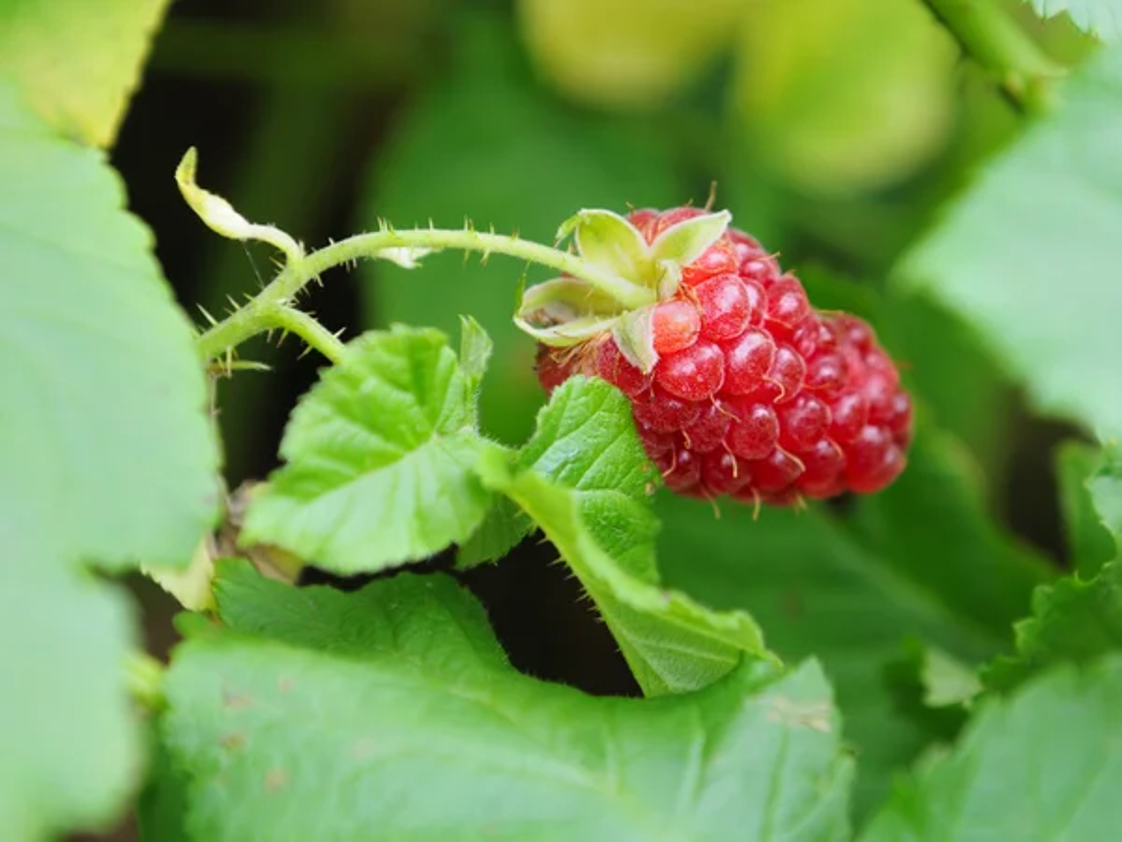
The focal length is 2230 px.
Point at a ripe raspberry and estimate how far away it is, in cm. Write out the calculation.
Pixel: (748, 380)
Endpoints: (569, 279), (902, 463)
Span in the image = √((902 − 569)² + (463 − 279)²) = 380 px
Physical span ≈ 2.7 cm
Depth = focal length × physical span / span in the image = 2230 × 2.7 / 380 = 15.8 cm
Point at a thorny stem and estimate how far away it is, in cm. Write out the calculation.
Pixel: (376, 247)
Endpoints: (201, 337), (653, 292)
Span in the image = √((653 − 201)² + (337 − 292)²) = 454 px
Physical span ≈ 3.0 cm
Depth = focal length × physical span / span in the image = 2230 × 3.0 / 454 = 14.7 cm
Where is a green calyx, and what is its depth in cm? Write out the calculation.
Pixel: (631, 268)
Endpoints: (532, 335), (728, 212)
Span in the image = √((728 − 532)² + (335 − 212)²) = 231 px
Physical span ≈ 1.6 cm
Depth = focal length × physical span / span in the image = 2230 × 1.6 / 231 = 15.4 cm
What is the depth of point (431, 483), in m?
0.141
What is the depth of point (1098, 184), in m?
0.124
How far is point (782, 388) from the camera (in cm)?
15.6
